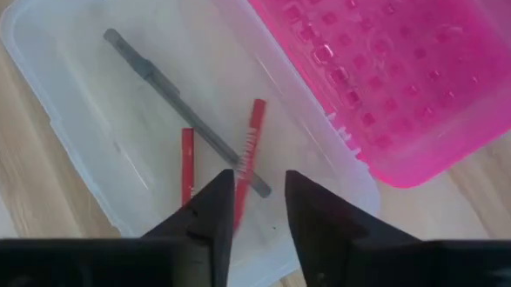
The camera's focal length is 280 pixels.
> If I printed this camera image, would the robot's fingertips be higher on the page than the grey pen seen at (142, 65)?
No.
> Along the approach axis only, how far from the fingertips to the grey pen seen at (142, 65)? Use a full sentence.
Along the tool axis, the grey pen seen at (142, 65) sits beyond the tool tip by 10.4 cm.
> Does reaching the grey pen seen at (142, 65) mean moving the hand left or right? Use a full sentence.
For alignment with the grey pen seen at (142, 65), the direction of travel is left.
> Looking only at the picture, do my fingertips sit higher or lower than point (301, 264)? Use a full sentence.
In the picture, the fingertips appear higher than point (301, 264).
